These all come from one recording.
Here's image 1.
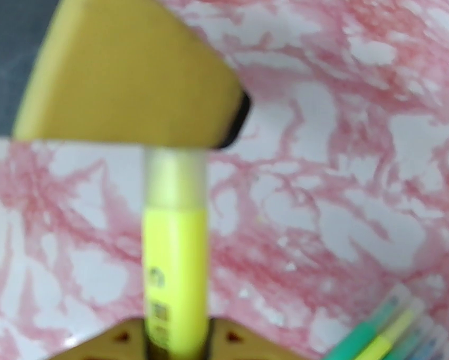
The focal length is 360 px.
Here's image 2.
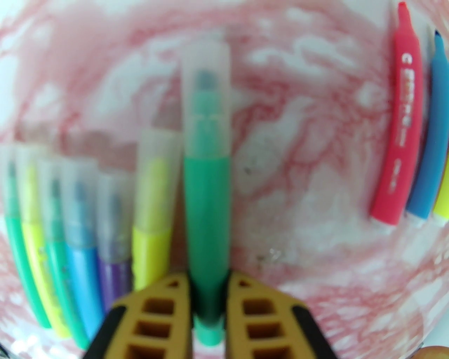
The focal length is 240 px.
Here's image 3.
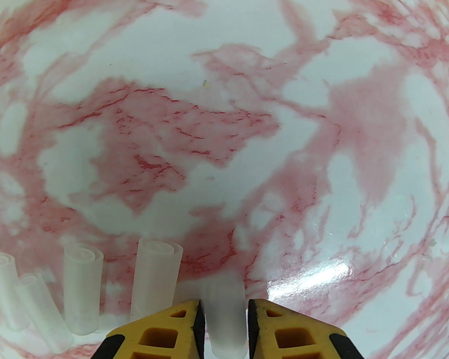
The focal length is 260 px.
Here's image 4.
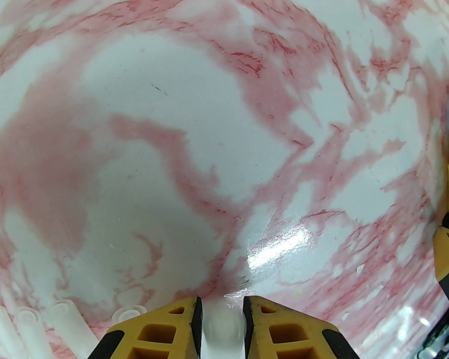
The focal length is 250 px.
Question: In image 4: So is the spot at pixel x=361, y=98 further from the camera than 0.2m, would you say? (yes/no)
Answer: no

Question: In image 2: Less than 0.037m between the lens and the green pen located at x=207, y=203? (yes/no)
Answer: no

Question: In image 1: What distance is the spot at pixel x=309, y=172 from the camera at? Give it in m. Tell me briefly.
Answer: Estimated at 0.263m.

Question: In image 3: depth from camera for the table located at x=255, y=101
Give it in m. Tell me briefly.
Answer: About 0.089m from the camera.

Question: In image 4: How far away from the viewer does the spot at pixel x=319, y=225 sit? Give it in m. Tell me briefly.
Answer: Close to 0.103m.

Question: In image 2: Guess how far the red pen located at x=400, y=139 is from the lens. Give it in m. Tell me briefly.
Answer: Estimated at 0.074m.

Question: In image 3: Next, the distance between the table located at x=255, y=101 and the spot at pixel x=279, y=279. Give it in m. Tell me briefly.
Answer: Straight line: 0.071m.

